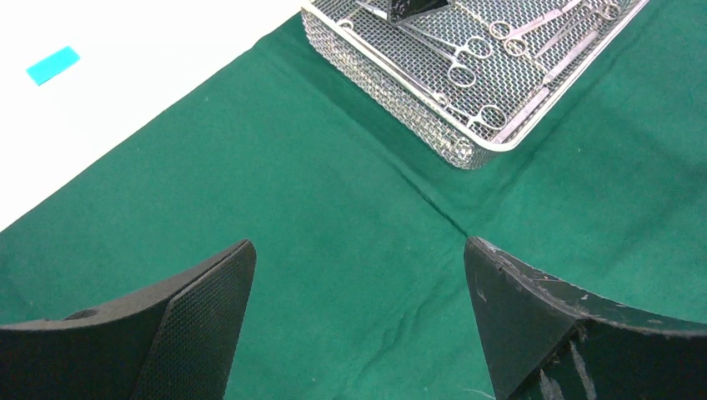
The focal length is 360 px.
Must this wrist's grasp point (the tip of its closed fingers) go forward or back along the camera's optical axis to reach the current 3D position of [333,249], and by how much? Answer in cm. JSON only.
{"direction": "forward", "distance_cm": 17.6}

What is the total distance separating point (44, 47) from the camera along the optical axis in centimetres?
37.9

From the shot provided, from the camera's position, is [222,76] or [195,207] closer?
[195,207]

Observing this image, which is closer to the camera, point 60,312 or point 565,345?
point 565,345

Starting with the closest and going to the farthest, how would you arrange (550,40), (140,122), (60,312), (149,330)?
(149,330) < (60,312) < (140,122) < (550,40)

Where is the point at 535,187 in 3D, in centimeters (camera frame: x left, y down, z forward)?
(-17.5, -1.2, 35.7)

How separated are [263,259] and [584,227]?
1.005 feet

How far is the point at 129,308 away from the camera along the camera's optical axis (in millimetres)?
77

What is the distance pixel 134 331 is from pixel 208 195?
28.4cm

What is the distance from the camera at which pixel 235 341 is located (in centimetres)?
12.5

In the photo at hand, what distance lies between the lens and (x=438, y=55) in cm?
39.6

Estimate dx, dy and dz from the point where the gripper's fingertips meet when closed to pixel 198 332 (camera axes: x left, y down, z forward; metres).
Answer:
(0.043, 0.016, -0.054)

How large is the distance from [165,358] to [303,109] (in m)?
0.316

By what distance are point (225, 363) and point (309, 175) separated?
24.4 centimetres

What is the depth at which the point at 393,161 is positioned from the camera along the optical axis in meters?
0.356

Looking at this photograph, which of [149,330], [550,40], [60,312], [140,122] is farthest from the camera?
[550,40]

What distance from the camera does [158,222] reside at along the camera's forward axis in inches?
12.71

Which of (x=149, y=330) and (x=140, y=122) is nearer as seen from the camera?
(x=149, y=330)

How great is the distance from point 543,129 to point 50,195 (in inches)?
19.06

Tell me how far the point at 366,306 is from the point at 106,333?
0.265m

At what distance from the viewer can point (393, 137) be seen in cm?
36.5

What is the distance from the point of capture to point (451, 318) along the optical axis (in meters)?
0.313

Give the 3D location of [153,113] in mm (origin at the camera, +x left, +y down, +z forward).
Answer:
(207, -87, 360)

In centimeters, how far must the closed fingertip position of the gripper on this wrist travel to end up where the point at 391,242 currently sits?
18.5

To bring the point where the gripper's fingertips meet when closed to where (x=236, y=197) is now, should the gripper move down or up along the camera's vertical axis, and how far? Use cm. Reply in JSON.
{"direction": "up", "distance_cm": 2.2}

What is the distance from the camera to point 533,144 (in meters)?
0.372

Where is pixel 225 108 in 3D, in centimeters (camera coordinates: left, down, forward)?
(13.6, -9.3, 36.4)
